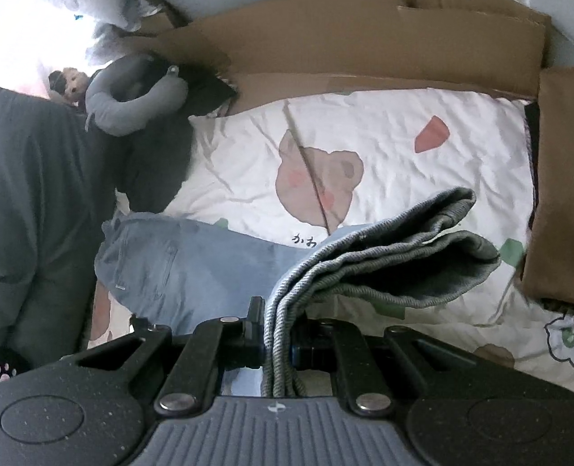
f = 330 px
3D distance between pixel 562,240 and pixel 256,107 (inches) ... 28
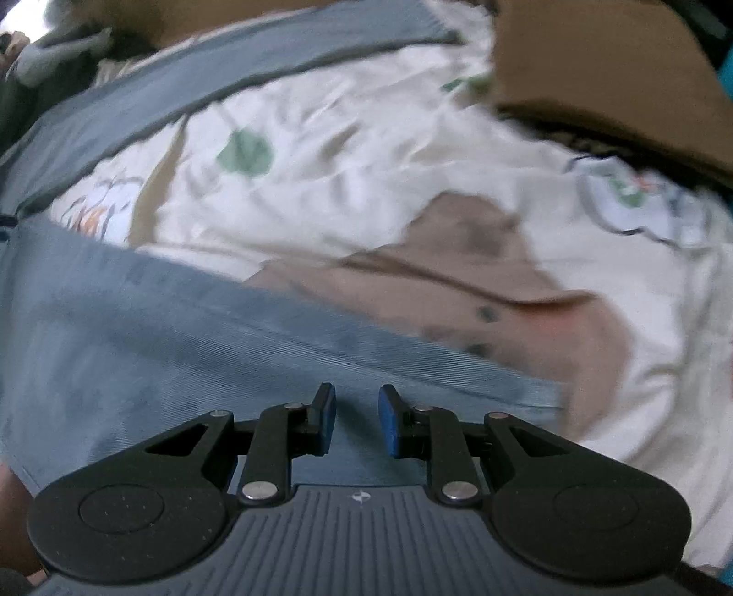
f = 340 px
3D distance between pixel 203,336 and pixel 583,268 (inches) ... 8
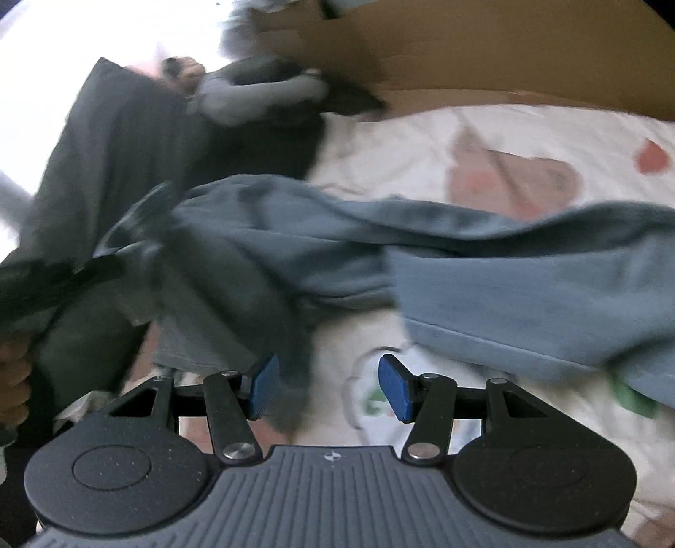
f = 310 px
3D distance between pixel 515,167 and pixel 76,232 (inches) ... 30
